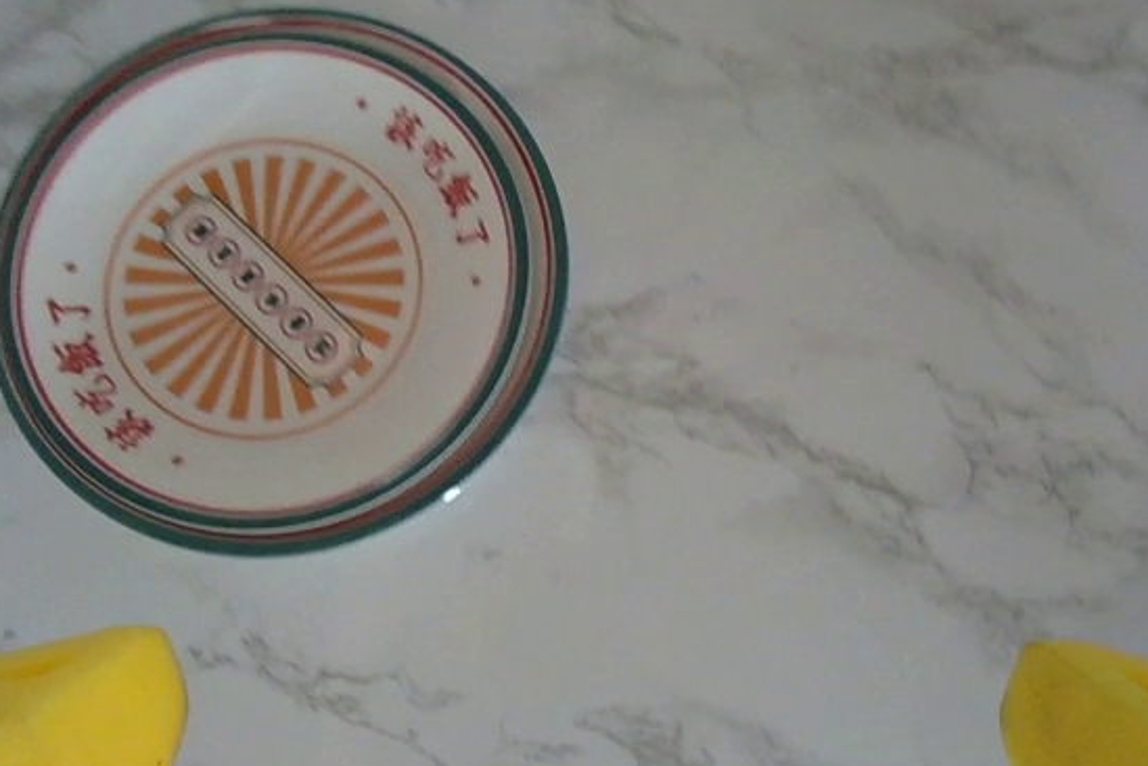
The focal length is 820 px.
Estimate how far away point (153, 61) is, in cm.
29.2
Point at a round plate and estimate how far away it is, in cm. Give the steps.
Pixel: (262, 363)
Edge pixels: (277, 19), (277, 549)
Apparent size = 549 - 19 = 530 px
Physical size ~ 19.1 cm
Distance = focal length * physical size / apparent size = 820 * 19.1 / 530 = 29.6 cm
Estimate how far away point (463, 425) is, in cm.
27.3
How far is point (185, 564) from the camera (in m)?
0.293
